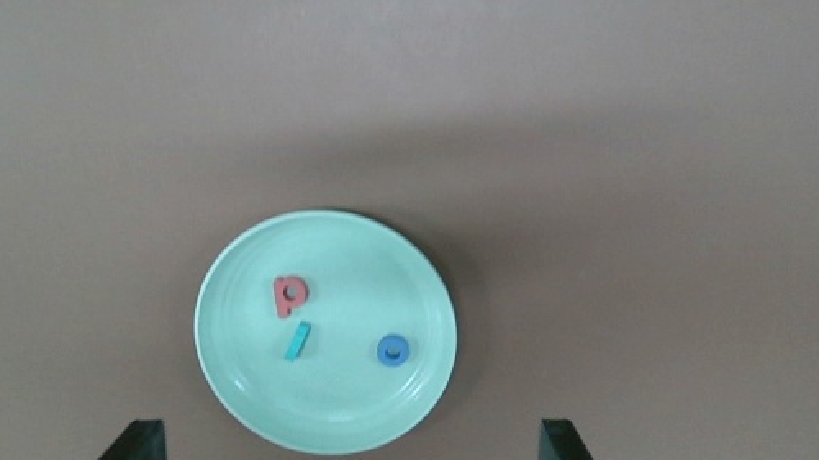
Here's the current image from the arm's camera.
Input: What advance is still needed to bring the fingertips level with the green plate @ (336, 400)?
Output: 0.334 metres
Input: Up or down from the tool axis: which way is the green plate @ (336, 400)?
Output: Down
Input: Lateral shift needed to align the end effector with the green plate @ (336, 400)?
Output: Left: 0.037 metres
